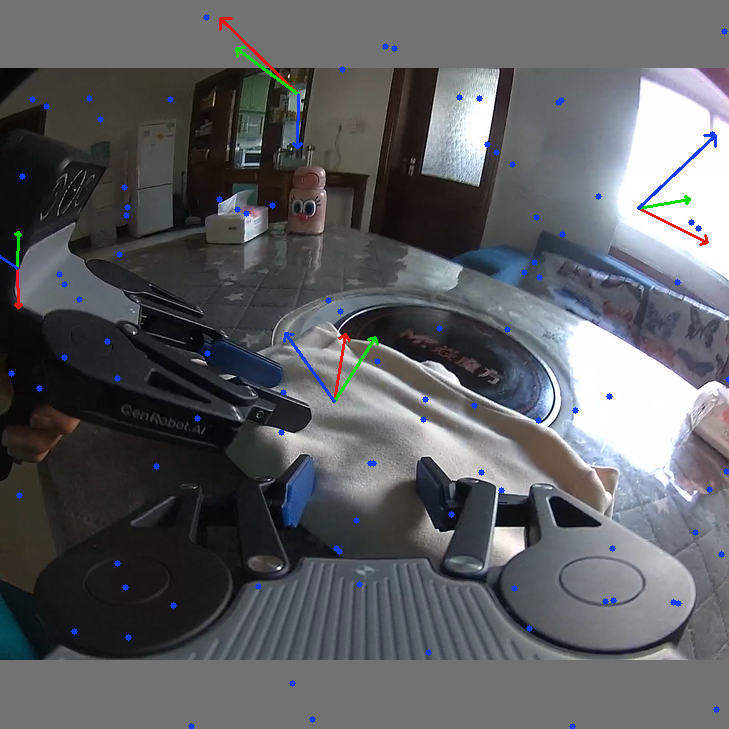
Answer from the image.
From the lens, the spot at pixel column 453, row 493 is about 9.9 centimetres away.
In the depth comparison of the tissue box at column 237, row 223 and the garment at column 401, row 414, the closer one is the garment.
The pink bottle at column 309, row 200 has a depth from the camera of 62.8 centimetres.
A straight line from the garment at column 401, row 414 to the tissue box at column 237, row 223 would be 53.1 centimetres long.
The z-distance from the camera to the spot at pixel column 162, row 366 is 12.3 centimetres.
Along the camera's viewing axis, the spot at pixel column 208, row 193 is 355.7 centimetres out.
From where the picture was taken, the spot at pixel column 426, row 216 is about 226.0 centimetres away.
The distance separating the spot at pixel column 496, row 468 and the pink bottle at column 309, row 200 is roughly 64.9 centimetres.
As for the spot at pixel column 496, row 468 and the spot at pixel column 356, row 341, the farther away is the spot at pixel column 356, row 341.
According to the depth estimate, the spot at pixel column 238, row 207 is 57.5 centimetres from the camera.
